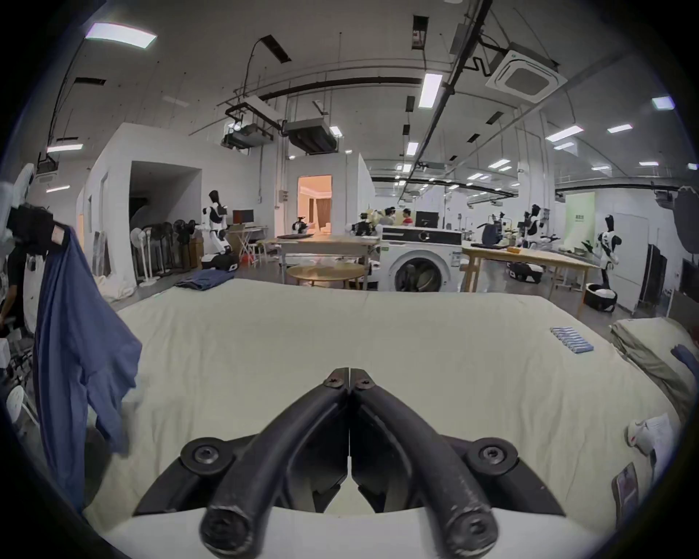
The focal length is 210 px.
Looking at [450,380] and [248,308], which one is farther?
[248,308]

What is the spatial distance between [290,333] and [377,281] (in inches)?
39.25

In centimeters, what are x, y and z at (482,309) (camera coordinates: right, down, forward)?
(56.0, 12.3, 75.2)

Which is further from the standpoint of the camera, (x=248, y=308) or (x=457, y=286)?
(x=457, y=286)

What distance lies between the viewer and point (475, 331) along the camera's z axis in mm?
579

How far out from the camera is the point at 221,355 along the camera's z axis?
0.450 meters

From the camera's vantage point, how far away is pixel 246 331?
0.573 meters

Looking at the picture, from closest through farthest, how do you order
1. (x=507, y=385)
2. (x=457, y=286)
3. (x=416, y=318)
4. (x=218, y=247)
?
(x=507, y=385)
(x=416, y=318)
(x=457, y=286)
(x=218, y=247)

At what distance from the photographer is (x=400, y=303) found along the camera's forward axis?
2.723 ft

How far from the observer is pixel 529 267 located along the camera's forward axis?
3006 millimetres

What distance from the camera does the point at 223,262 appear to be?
3247 mm

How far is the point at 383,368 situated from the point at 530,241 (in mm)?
4280

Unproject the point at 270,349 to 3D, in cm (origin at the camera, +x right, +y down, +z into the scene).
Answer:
(-20.9, 18.3, 50.2)

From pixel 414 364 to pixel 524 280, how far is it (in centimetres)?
440.7

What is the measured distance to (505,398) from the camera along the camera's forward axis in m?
0.302

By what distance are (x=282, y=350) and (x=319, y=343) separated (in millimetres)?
101

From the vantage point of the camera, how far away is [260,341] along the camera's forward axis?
53.2 centimetres

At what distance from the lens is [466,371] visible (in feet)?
1.335

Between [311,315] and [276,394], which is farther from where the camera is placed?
[311,315]

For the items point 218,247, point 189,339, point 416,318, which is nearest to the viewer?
point 189,339

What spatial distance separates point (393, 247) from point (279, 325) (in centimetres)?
97.8

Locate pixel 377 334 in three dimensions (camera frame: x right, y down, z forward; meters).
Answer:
(0.083, 0.161, 0.590)

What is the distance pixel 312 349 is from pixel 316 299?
14.37 inches
